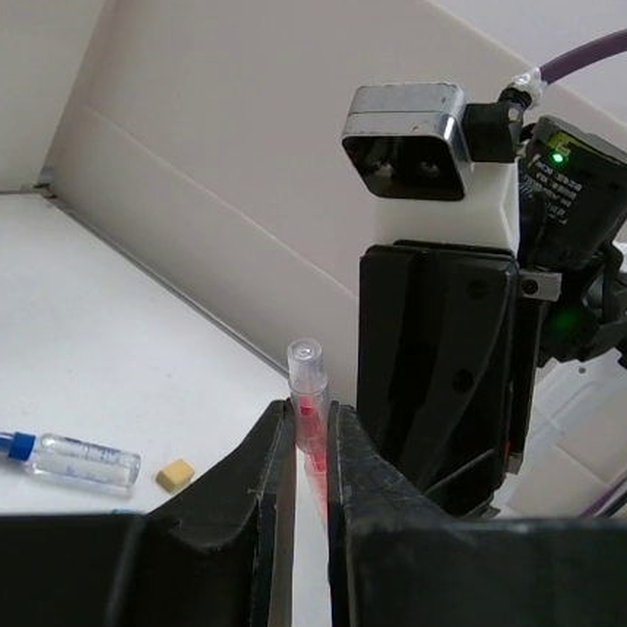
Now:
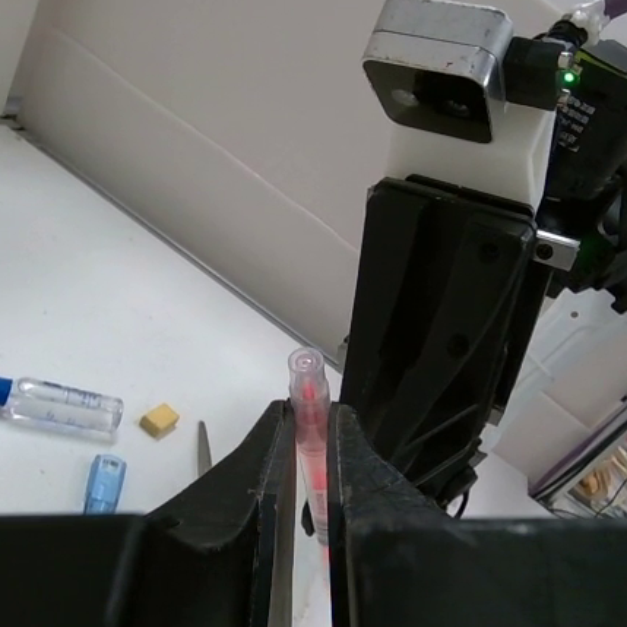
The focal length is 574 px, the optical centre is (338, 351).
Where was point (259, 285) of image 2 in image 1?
[275, 342]
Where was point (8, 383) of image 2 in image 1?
[31, 439]
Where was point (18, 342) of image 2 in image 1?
[42, 399]
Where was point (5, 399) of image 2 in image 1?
[28, 455]
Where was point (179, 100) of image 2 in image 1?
[200, 168]
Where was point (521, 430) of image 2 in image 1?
[537, 485]
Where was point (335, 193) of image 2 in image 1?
[348, 253]
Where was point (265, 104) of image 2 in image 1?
[281, 171]
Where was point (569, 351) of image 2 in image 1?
[578, 406]
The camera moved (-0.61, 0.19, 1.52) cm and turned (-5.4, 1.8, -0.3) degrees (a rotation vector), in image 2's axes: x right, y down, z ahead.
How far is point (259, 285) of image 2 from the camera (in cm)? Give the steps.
In image 1: (275, 342)
Lens distortion: small
Corrected for the turn = (275, 342) rotated by (5.4, -1.8, 0.3) degrees = (256, 287)
Parallax in x = 256 − 259 = -3 px, too small to triangulate
Depth ≈ 90.7 cm
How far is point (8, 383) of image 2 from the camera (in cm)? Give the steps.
In image 1: (31, 439)
Lens distortion: small
Corrected for the turn = (31, 439) rotated by (5.4, -1.8, 0.3) degrees = (10, 384)
Parallax in x = 10 − 8 = 2 px, too small to triangulate
Depth ≈ 45.9 cm
